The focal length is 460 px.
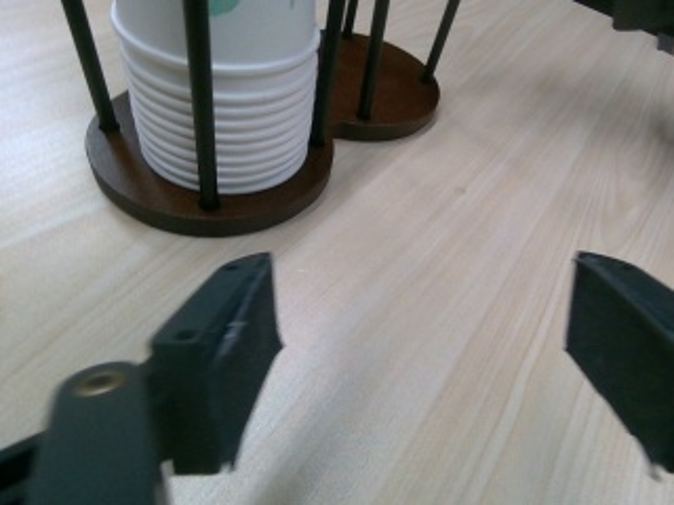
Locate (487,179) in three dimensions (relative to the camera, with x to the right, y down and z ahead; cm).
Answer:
(8.3, -4.0, 24.4)

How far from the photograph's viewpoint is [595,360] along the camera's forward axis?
8.6 cm

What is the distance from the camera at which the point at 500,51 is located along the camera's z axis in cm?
35.6

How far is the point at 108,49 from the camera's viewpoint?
0.888 ft

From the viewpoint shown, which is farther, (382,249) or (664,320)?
(382,249)

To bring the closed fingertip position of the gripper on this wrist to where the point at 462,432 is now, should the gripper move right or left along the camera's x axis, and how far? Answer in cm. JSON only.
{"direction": "right", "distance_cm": 2.3}

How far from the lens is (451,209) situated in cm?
22.5

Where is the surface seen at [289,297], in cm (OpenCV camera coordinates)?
(-1.8, 1.7, 17.8)

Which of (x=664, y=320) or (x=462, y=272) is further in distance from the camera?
(x=462, y=272)

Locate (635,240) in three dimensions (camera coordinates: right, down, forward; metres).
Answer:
(0.160, -0.006, 0.230)

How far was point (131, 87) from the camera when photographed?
0.570ft

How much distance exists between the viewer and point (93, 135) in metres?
0.205

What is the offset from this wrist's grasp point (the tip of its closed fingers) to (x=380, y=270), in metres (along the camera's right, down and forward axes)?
(-0.002, 0.000, 0.081)

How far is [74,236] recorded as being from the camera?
18.3 cm

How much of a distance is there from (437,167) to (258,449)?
16.8cm

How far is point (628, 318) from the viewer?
0.074 metres

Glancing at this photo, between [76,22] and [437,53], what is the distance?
0.183m

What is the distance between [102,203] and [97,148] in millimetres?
24

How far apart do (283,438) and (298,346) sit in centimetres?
3.3

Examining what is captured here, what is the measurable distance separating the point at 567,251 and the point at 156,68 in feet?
0.635

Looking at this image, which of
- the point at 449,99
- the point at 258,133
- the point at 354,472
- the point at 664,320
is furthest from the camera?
the point at 449,99

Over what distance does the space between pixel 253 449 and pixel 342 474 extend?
0.028m

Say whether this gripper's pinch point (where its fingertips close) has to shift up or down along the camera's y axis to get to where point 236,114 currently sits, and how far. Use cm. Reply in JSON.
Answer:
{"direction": "up", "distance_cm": 5.6}

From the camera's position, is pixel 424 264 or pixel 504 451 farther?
pixel 424 264

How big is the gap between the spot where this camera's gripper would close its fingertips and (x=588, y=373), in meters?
0.043

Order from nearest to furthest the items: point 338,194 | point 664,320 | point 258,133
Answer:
point 664,320
point 258,133
point 338,194

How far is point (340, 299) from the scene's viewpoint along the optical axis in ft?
0.592
